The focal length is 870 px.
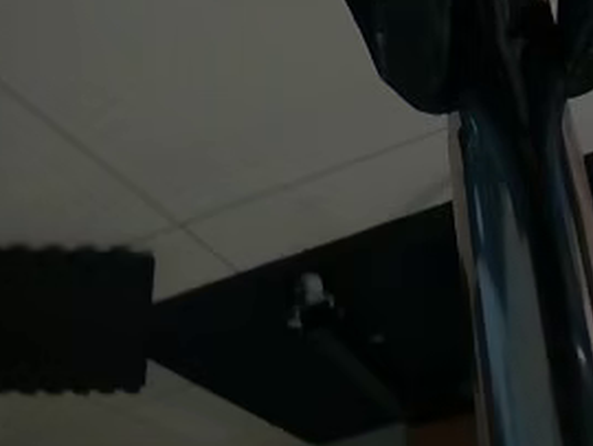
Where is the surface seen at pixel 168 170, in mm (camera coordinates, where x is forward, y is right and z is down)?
(1156, -162, -69)

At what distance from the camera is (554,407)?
0.08 metres

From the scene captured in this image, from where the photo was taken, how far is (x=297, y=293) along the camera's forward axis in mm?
1392

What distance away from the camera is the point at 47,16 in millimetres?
930

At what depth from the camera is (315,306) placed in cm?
136.3

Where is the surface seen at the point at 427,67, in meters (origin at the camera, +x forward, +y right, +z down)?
(0.093, 0.014, -0.017)

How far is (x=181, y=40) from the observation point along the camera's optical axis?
96.6 cm

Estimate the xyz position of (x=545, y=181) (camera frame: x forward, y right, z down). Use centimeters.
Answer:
(8.3, 2.4, -0.4)

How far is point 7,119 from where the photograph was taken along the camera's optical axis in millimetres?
1049

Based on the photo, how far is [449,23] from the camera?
89 millimetres

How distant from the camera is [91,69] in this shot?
992mm

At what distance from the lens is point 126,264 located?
4.379 feet
